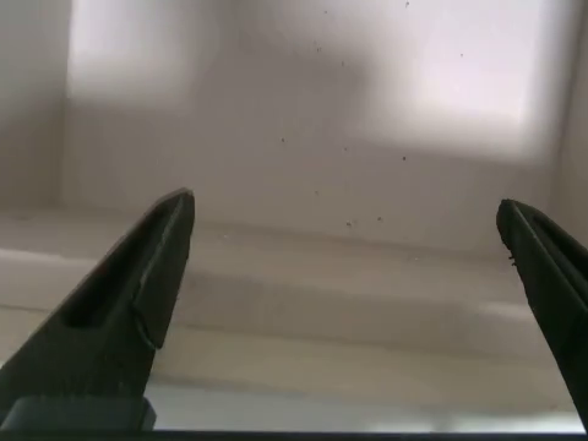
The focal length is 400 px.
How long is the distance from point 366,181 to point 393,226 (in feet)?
0.113

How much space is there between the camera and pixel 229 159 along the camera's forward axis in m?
0.256

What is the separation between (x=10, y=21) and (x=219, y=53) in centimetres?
10.2

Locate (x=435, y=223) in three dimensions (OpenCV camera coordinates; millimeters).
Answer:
(94, 2, 260)

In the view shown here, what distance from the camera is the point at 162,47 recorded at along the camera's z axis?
245 millimetres

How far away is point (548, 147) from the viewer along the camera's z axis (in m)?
0.249

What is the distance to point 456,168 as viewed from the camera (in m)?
0.254

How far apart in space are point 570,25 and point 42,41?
0.311 m

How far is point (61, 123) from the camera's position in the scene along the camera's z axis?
0.830ft

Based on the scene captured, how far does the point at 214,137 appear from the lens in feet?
0.832

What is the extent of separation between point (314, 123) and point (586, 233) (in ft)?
0.565

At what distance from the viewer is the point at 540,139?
24.8 centimetres

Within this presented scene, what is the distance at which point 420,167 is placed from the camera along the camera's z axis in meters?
0.254

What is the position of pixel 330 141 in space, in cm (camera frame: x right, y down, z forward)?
(2.3, -5.0, 25.3)

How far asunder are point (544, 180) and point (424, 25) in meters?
0.127

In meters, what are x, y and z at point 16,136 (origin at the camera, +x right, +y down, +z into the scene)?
(-0.147, -0.045, 0.221)

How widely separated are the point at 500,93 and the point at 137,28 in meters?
0.226

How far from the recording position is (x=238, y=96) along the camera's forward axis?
9.80 inches
